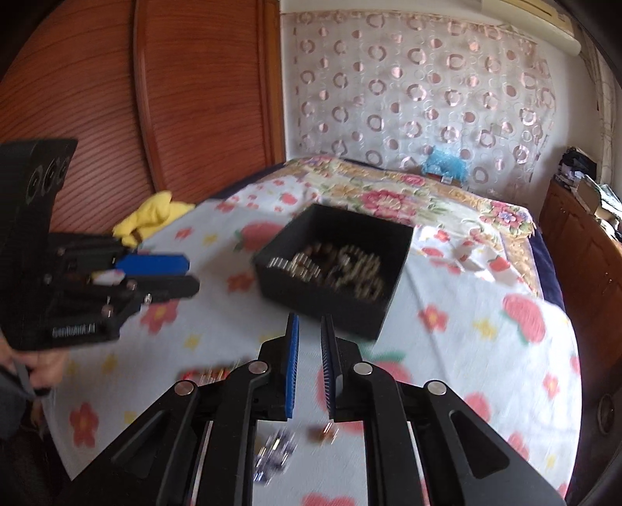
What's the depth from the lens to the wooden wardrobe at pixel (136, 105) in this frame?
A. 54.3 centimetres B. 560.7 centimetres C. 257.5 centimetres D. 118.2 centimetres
A. 54.3 centimetres
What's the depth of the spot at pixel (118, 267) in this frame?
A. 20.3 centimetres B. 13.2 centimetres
B. 13.2 centimetres
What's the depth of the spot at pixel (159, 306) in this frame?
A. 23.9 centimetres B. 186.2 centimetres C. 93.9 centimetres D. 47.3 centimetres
A. 23.9 centimetres
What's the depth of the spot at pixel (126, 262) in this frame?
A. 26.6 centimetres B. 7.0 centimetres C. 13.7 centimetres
C. 13.7 centimetres
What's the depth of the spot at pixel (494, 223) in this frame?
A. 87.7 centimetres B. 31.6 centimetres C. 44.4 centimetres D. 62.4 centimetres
A. 87.7 centimetres
